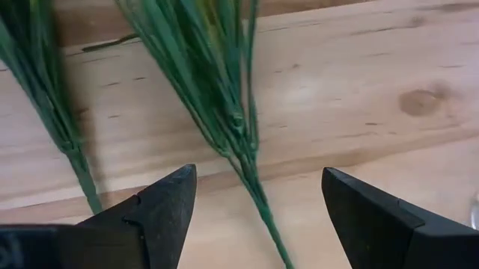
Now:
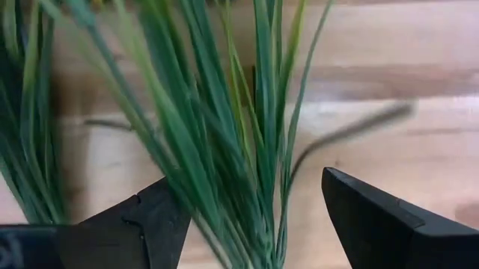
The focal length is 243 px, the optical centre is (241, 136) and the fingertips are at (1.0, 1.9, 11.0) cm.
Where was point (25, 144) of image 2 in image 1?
[37, 59]
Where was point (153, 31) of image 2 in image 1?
out of view
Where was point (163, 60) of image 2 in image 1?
out of view
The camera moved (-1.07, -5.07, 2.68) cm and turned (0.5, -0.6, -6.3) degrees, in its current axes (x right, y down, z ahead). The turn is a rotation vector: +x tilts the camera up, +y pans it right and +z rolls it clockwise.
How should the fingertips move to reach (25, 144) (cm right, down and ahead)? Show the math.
In image 1: (37, 59)
Lens distortion: small
Without the rotation = (37, 59) rotated by (-0.5, 0.6, 6.3) degrees = (51, 40)
Parallax in y = 40 - 144 = -104 px
Pixels from centre = 40 - 136 = -96 px
Depth = (focal length * move down - pixels from centre * move ahead) / parallax = (243 * (-5.07) - (-96) * 2.68) / (-104) = (-1232.01 - (-257.28)) / (-104) = -974.73 / (-104) = 9.4 cm
Right of the camera = (x - centre x) * depth / focal length = (25 - 241) * 9.4 / 243 = -8.4 cm
Down from the camera = (y - centre y) * depth / focal length = (144 - 136) * 9.4 / 243 = 0.3 cm
From the fingertips = (right, down, depth) - fingertips = (-8.4, 0.3, 9.4) - (1.0, 1.9, 11.0) = (-9.4, -1.6, -1.6) cm
Between the fingers? no
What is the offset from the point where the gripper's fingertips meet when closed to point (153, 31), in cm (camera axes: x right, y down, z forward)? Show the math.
In image 1: out of view, so can't triangulate
Estimated depth ≈ 9.9 cm
Right of the camera = (x - centre x) * depth / focal length = (153 - 241) * 9.9 / 243 = -3.6 cm
Down from the camera = (y - centre y) * depth / focal length = (31 - 136) * 9.9 / 243 = -4.3 cm
From the fingertips = (right, down, depth) - fingertips = (-3.6, -4.3, 9.9) - (1.0, 1.9, 11.0) = (-4.6, -6.2, -1.1) cm
Between the fingers? no
